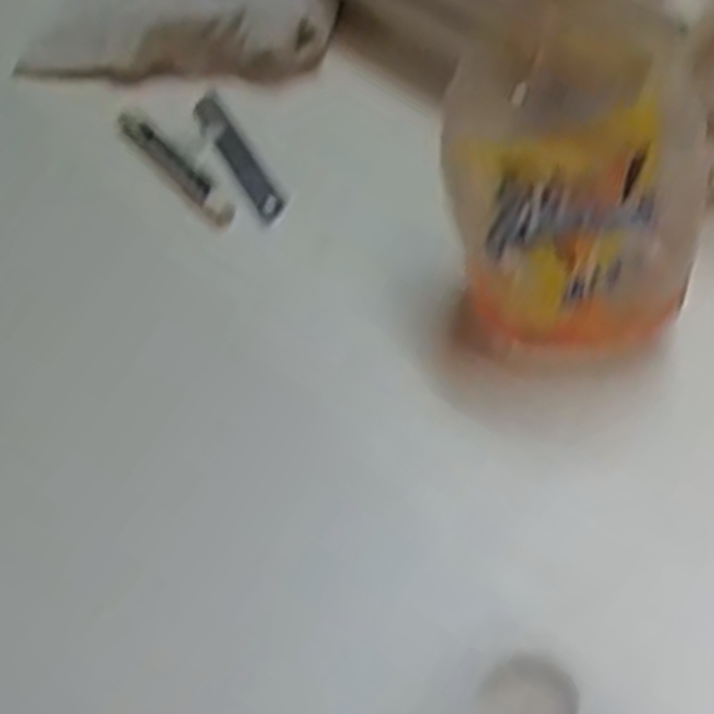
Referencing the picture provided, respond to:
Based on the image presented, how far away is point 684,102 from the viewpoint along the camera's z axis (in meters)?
0.384

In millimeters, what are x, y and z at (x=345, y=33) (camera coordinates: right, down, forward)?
(-6, -181, 620)

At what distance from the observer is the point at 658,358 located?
477 millimetres

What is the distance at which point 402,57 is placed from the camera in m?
0.628

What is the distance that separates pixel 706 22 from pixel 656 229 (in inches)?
3.91

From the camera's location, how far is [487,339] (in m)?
0.487

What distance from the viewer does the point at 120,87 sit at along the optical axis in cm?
60.6

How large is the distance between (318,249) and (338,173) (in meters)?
0.047

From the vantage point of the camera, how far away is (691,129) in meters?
0.392

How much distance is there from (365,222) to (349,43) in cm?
12.0

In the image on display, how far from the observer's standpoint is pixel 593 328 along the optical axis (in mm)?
454

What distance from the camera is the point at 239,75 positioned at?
0.612m

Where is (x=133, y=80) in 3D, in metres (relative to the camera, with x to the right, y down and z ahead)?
(-0.123, -0.152, 0.611)

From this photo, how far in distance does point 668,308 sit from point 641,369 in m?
0.035

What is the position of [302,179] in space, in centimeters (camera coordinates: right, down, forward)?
(-2.8, -9.1, 56.8)

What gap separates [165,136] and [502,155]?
0.750 feet

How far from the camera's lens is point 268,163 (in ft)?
1.874
